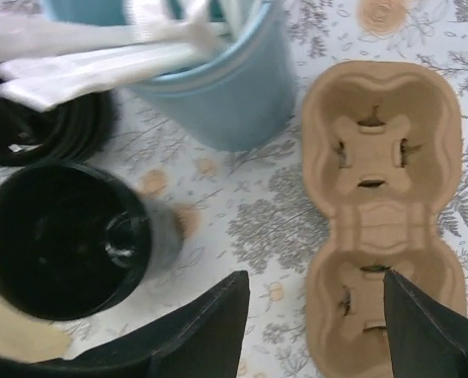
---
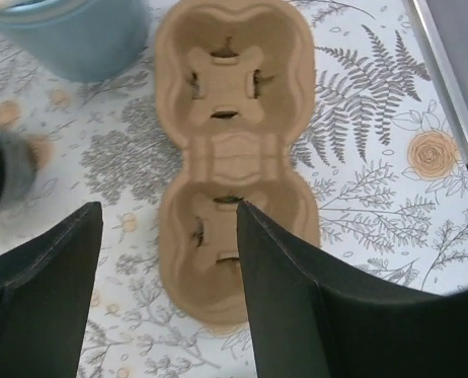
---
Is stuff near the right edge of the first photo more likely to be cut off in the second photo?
no
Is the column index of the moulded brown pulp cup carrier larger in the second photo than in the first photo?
no
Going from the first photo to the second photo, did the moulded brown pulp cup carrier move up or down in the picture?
up
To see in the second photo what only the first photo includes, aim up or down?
up
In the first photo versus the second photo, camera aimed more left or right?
left
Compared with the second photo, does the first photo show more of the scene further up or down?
up
